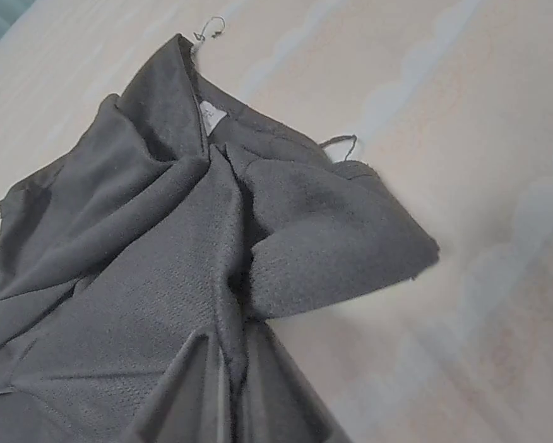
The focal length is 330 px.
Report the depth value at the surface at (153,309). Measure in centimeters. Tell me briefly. Depth: 11.5 cm.
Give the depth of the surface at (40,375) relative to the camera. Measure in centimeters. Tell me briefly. Roughly 12.4 cm from the viewpoint.
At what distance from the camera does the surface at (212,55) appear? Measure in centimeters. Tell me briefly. Estimated at 19.5 cm.
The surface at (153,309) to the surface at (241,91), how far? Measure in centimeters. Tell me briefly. I'd say 12.3 cm.
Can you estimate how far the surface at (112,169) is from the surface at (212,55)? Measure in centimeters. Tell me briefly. It's about 10.3 cm.
